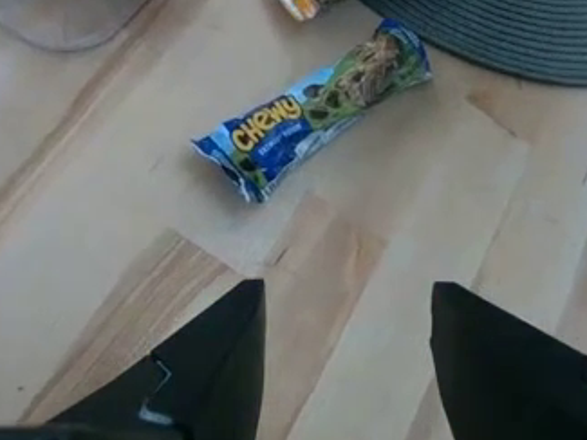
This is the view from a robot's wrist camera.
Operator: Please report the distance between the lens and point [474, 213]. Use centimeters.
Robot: 28.5 cm.
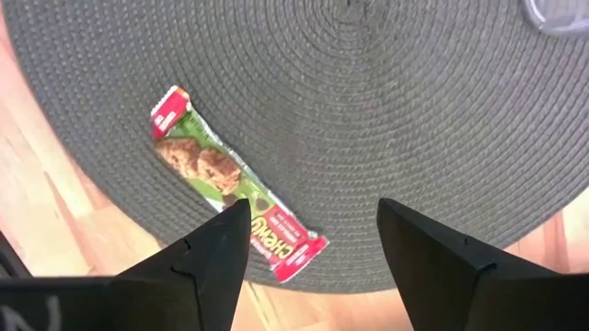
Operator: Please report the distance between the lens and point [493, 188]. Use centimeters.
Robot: 19.2 cm.
